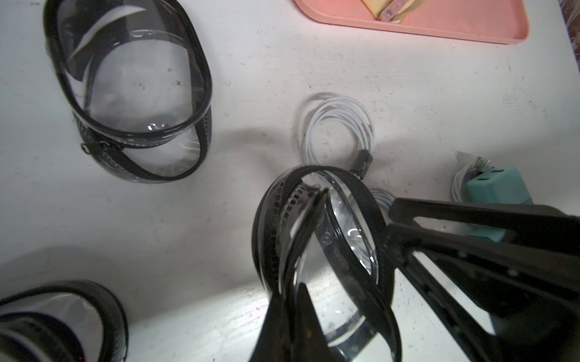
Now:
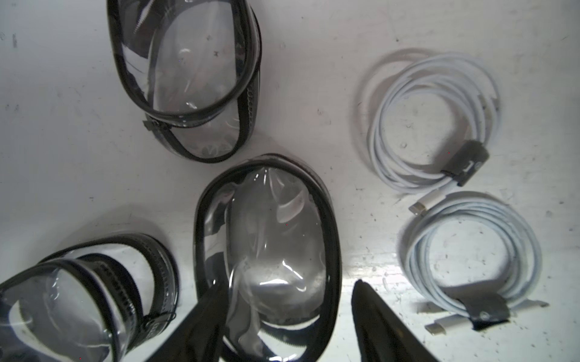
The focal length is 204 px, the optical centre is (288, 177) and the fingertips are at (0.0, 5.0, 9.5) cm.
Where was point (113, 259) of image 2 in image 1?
[40, 314]
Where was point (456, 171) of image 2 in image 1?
[358, 169]
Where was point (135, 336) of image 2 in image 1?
out of view
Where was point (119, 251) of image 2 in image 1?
[45, 304]
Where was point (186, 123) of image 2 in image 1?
[146, 142]
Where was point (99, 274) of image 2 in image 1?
[23, 332]
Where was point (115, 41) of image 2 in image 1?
[55, 61]
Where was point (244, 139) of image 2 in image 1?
[203, 158]
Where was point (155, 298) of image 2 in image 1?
[102, 352]
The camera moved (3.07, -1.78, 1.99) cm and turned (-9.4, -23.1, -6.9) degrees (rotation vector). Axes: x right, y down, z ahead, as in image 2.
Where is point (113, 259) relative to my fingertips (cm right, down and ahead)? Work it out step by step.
Match in image 1: (40, 314)
Lens distortion: small
Without the rotation = (40, 314) rotated by (9.4, 23.1, 6.9) degrees = (183, 224)
Disparity in x = 183 - 113 = 70 px
Pixels from centre = 183 - 288 = -105 px
Depth = (focal length * move right - pixels from centre * move ahead) / disparity = (204 * 3.07 - (-105) * 1.99) / 70 = (626.28 - (-208.95)) / 70 = 835.23 / 70 = 11.9 cm
Right of the camera ≈ -10.3 cm
Down from the camera ≈ 4.5 cm
Offset = (right, down, depth) - fingertips = (-10.3, 4.5, 11.9) - (0.0, 5.0, 9.5) = (-10.3, -0.5, 2.4) cm
Is that point where the fingertips would close? no
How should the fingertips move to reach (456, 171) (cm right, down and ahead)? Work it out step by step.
Match in image 1: (358, 169)
Lens distortion: small
Without the rotation = (358, 169) rotated by (9.4, 23.1, 6.9) degrees = (478, 145)
Disparity in y = 145 - 171 = -26 px
Pixels from centre = 145 - 177 = -32 px
Depth = (focal length * move down - pixels from centre * move ahead) / disparity = (204 * (-1.78) - (-32) * 1.99) / (-26) = (-363.12 - (-63.68)) / (-26) = -299.44 / (-26) = 11.5 cm
Right of the camera = (x - centre x) * depth / focal length = (456 - 288) * 11.5 / 204 = 9.5 cm
Down from the camera = (y - centre y) * depth / focal length = (171 - 177) * 11.5 / 204 = -0.3 cm
Offset = (right, down, depth) - fingertips = (9.5, -0.3, 11.5) - (0.0, 5.0, 9.5) = (9.5, -5.3, 2.0) cm
Is that point where the fingertips would close? no
